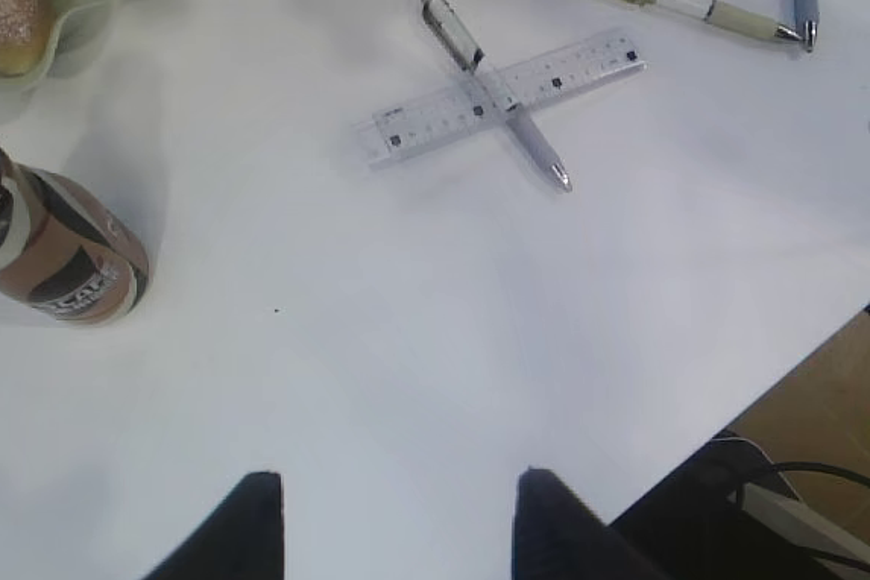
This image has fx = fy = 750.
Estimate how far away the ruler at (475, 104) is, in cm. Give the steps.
Real size ≈ 16.7 cm
Endpoints: (361, 147), (634, 45)
Size in the image = √((634 − 361)² + (147 − 45)²) = 291 px
Distance = focal length × real size / size in the image = 750 × 16.7 / 291 = 43.0 cm
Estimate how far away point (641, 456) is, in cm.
38.7
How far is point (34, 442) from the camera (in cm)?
38.1
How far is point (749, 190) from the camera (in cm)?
41.5
